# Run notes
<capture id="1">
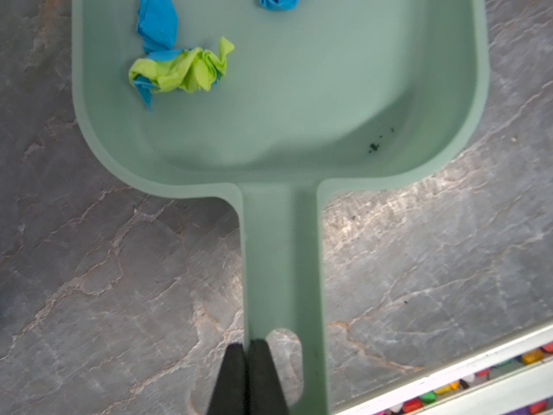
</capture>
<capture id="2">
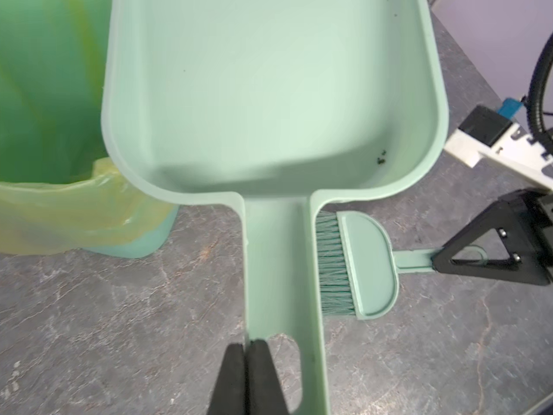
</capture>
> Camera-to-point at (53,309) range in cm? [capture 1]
about 16.0 centimetres
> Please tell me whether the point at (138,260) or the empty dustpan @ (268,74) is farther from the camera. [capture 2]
the point at (138,260)
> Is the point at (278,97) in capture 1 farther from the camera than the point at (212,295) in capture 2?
no
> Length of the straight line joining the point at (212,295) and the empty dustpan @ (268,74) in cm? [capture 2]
about 32.3 centimetres
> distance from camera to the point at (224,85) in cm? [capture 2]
about 14.3 centimetres
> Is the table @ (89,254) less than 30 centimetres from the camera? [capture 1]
yes
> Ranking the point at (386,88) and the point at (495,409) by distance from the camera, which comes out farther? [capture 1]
the point at (495,409)
